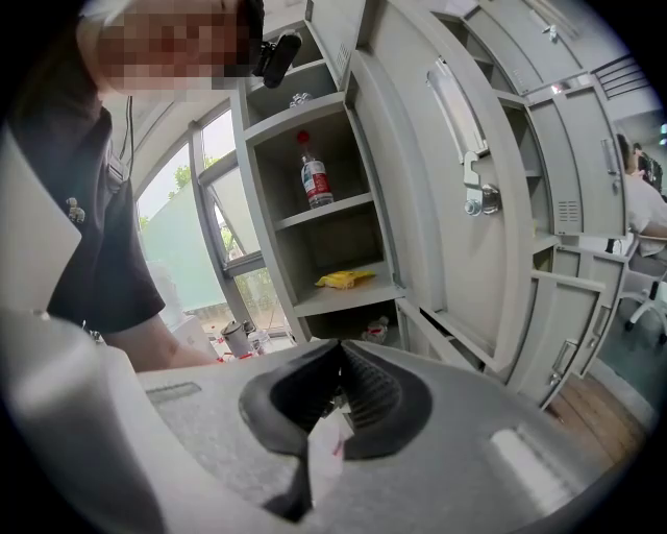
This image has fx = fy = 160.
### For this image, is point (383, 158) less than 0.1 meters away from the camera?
no

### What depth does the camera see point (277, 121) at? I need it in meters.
0.273

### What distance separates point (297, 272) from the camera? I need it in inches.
17.7

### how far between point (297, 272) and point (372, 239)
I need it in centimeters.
41.1

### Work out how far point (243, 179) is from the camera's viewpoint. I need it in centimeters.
31.3

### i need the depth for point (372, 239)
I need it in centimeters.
71.8

